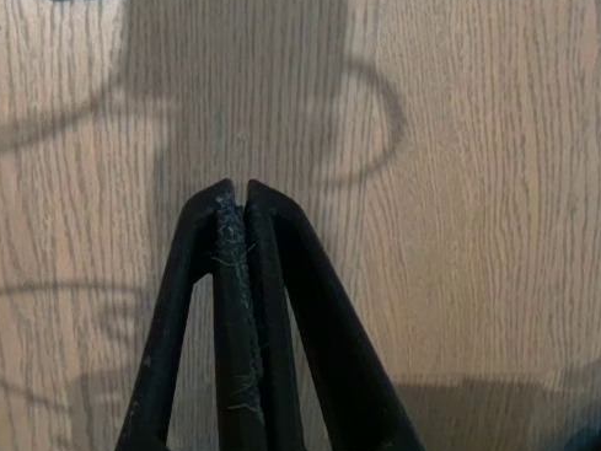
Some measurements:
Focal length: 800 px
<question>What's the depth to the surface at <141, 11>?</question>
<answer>44.8 centimeters</answer>
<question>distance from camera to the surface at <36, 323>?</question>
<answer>51.2 centimeters</answer>
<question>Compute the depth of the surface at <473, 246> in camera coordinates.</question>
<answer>53.3 centimeters</answer>
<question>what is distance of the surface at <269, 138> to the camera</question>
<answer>48.7 centimeters</answer>
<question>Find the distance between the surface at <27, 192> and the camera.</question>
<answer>47.8 centimeters</answer>
